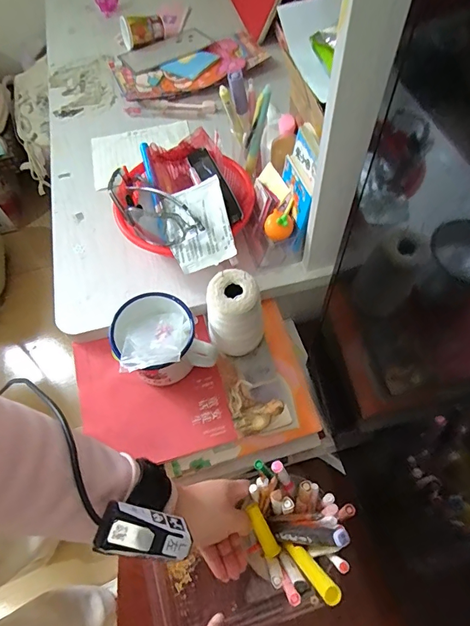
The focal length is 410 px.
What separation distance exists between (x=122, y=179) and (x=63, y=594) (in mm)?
836

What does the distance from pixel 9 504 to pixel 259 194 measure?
39.7 cm

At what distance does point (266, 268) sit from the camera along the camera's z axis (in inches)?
20.22

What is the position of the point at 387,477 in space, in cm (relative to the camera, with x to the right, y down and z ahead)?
(21.1, 22.7, 57.2)

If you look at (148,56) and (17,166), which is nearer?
(148,56)

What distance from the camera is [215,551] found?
0.428 m

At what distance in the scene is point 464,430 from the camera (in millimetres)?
453

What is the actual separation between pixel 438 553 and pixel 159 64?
2.801 ft

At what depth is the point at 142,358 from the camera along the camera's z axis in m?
0.405

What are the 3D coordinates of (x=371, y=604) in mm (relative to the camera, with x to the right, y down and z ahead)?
(169, 361, 512)

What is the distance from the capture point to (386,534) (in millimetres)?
545

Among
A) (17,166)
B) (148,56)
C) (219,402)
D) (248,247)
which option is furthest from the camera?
(17,166)

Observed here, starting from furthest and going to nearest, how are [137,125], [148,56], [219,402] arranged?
[148,56] > [137,125] > [219,402]

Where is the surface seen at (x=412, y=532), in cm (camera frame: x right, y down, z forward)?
(23.0, 28.6, 53.7)

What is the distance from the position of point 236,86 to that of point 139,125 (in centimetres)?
23.7

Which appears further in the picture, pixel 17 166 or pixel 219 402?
pixel 17 166

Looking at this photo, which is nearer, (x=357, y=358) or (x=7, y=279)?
(x=357, y=358)

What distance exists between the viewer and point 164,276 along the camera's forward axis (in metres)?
0.509

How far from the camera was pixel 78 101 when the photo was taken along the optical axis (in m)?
0.700

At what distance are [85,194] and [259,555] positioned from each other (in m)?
0.512

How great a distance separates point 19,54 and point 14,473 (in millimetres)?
1498

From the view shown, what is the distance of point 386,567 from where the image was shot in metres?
0.528

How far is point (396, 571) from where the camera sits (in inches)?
20.55
